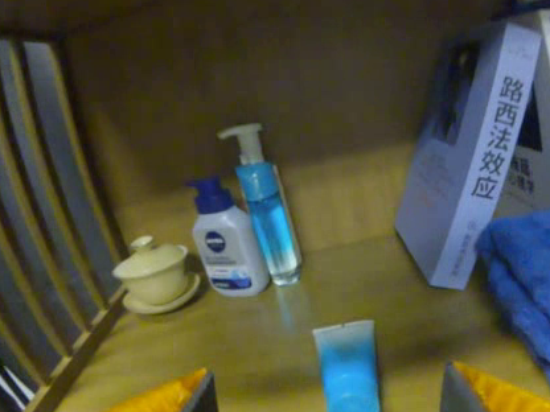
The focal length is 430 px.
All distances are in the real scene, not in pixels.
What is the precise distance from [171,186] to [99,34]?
23.1 cm

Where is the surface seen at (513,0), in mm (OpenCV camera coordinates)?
(273, -286, 402)

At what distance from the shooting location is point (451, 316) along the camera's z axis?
315 millimetres

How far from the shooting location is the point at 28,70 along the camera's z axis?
0.381 metres

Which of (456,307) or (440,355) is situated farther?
(456,307)

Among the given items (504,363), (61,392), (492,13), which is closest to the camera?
(504,363)

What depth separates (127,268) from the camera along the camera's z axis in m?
0.431

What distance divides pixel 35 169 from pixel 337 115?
0.331 meters

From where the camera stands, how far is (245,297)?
44.0 cm

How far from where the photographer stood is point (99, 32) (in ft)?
1.470

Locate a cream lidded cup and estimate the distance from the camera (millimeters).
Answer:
(154, 275), 416 millimeters

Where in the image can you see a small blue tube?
(348, 374)

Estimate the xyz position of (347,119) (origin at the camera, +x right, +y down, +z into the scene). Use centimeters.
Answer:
(7.9, -11.2, 47.4)

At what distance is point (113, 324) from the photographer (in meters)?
0.434

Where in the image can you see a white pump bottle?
(226, 242)

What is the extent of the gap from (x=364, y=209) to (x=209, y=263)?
0.644 feet

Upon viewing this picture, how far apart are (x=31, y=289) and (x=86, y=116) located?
0.254 metres

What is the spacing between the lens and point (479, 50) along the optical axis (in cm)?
32.7

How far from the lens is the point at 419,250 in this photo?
0.393m

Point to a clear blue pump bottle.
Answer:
(266, 202)

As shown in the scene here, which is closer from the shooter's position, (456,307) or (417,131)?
(456,307)
